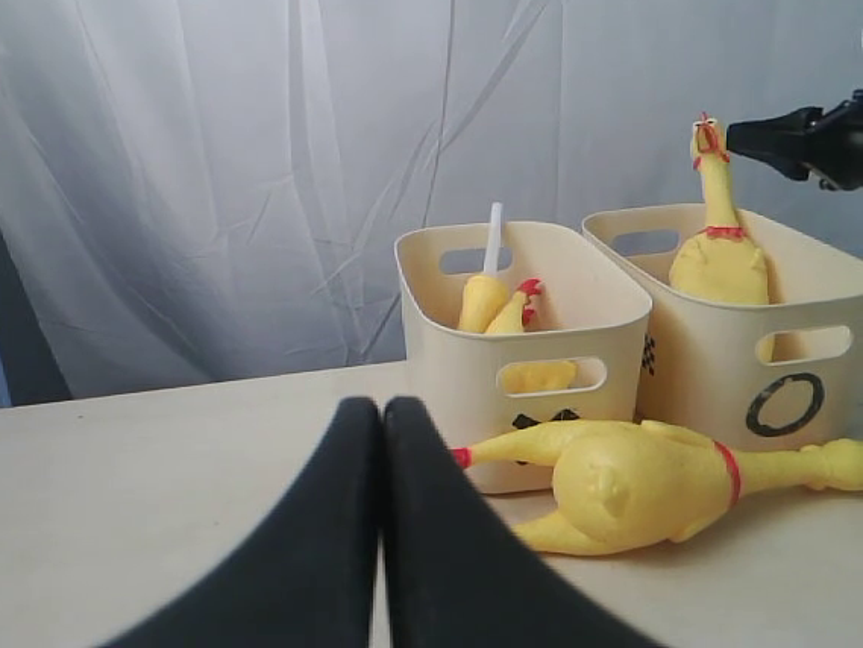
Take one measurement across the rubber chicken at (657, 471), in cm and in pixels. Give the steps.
Physical size ≈ 7.8 cm
Edges: (657, 422), (657, 542)
Size in pixels = 542 − 422 = 120 px
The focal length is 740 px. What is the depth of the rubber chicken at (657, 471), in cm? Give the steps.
Depth = focal length × physical size / size in pixels = 740 × 7.8 / 120 = 48.1 cm
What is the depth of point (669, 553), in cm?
51.8
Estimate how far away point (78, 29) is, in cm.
80.1
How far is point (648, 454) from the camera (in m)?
0.493
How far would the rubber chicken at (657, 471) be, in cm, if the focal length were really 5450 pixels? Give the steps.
Depth = focal length × physical size / size in pixels = 5450 × 7.8 / 120 = 354.2 cm
